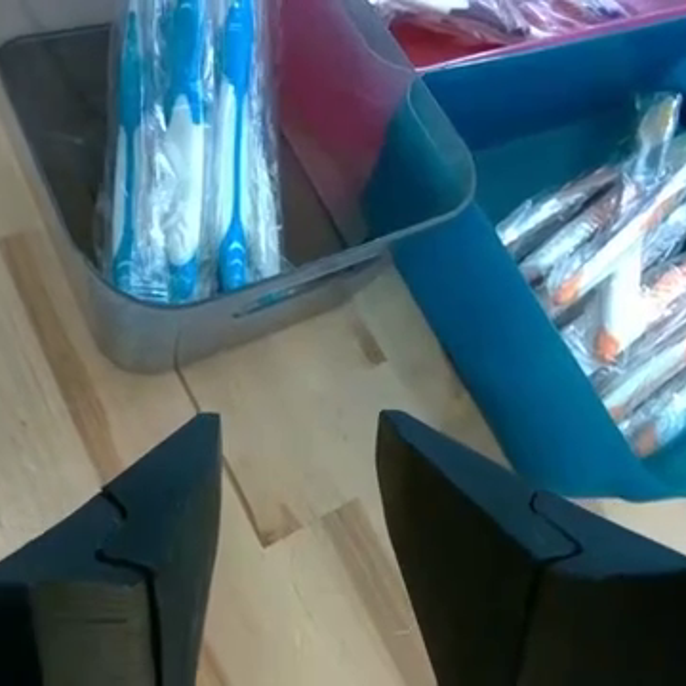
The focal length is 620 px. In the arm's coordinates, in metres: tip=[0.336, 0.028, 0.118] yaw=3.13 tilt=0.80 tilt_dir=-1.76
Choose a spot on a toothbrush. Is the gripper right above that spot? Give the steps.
Toothbrush: at (187, 40)
Where the gripper would land: (219, 533)
Gap right in the picture ≈ -0.025 m
Gap up in the picture ≈ 0.161 m
Picture right, in the arm's axes = (cos(yaw), sin(yaw)) = (cos(3.13), sin(3.13)) = (-1.000, 0.012)
Picture up, in the arm's axes = (-sin(yaw), cos(yaw)) = (-0.012, -1.000)
Move = gap right × picture right + gap up × picture up = -0.025 × (-1.000, 0.012) + 0.161 × (-0.012, -1.000) = (0.023, -0.161) m
Target = tip + move = (0.336, 0.028) + (0.023, -0.161) = (0.359, -0.133) m
Length of the move = √(0.023² + (-0.161)²) = 0.163 m
Lined up (within 0.02 m)? 0.163 ≥ 0.02, so no
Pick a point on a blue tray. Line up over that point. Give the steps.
Blue tray: at (538, 105)
Where the gripper would land: (219, 533)
Gap right in the picture ≈ 0.159 m
Gap up in the picture ≈ 0.214 m
Picture right, in the arm's axes = (cos(yaw), sin(yaw)) = (cos(3.13), sin(3.13)) = (-1.000, 0.012)
Picture up, in the arm's axes = (-sin(yaw), cos(yaw)) = (-0.012, -1.000)
Move = gap right × picture right + gap up × picture up = 0.159 × (-1.000, 0.012) + 0.214 × (-0.012, -1.000) = (-0.162, -0.212) m
Target = tip + move = (0.336, 0.028) + (-0.162, -0.212) = (0.174, -0.184) m
Length of the move = √((-0.162)² + (-0.212)²) = 0.267 m
Already lined up (within 0.02 m)? 0.267 ≥ 0.02, so no
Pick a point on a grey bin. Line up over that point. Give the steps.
Grey bin: at (374, 155)
Where the gripper would land: (219, 533)
Gap right in the picture ≈ 0.059 m
Gap up in the picture ≈ 0.154 m
Picture right, in the arm's axes = (cos(yaw), sin(yaw)) = (cos(3.13), sin(3.13)) = (-1.000, 0.012)
Picture up, in the arm's axes = (-sin(yaw), cos(yaw)) = (-0.012, -1.000)
Move = gap right × picture right + gap up × picture up = 0.059 × (-1.000, 0.012) + 0.154 × (-0.012, -1.000) = (-0.061, -0.153) m
Target = tip + move = (0.336, 0.028) + (-0.061, -0.153) = (0.275, -0.125) m
Length of the move = √((-0.061)² + (-0.153)²) = 0.165 m
Already lined up (within 0.02 m)? 0.165 ≥ 0.02, so no
